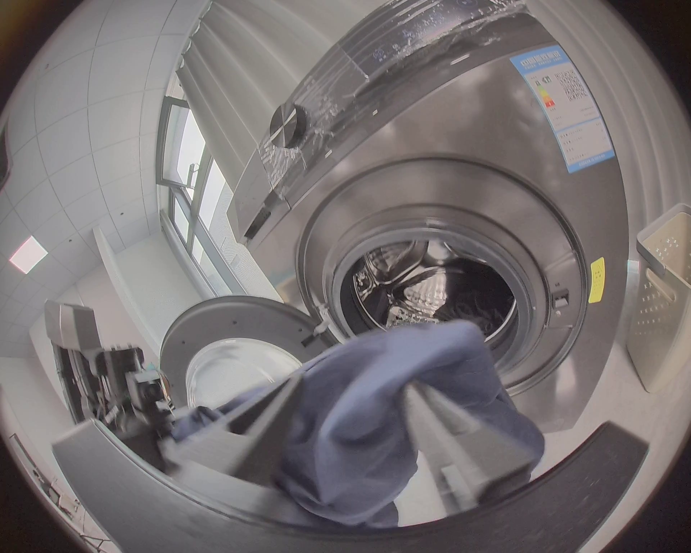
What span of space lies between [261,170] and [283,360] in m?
0.344

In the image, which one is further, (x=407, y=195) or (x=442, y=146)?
(x=407, y=195)

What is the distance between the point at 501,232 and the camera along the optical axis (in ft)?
0.504

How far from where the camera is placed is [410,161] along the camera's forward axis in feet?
0.523

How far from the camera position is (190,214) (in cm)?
214.7

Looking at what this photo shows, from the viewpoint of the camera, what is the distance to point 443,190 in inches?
6.45

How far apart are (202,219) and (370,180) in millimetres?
2905

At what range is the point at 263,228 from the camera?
32.4 centimetres

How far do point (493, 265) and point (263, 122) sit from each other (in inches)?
43.83

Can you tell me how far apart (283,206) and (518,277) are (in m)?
0.322

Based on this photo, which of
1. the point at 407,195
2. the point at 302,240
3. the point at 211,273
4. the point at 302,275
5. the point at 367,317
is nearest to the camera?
the point at 407,195

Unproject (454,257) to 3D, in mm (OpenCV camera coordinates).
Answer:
(290, -50, 460)

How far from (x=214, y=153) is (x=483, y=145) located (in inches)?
61.38

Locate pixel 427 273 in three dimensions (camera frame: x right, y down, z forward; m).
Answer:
(0.244, -0.006, 0.537)

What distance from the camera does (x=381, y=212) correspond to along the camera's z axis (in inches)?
8.34

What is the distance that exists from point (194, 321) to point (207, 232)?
267.8 cm

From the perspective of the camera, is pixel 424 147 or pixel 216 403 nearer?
pixel 424 147

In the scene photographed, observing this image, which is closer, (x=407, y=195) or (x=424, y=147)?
(x=424, y=147)

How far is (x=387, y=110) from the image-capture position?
138mm

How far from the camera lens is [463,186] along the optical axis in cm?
15.1

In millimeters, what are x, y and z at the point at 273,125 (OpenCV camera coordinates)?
(-93, -192, 190)

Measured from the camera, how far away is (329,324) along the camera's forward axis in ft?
1.284

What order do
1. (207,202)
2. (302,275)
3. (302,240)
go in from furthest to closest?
1. (207,202)
2. (302,275)
3. (302,240)
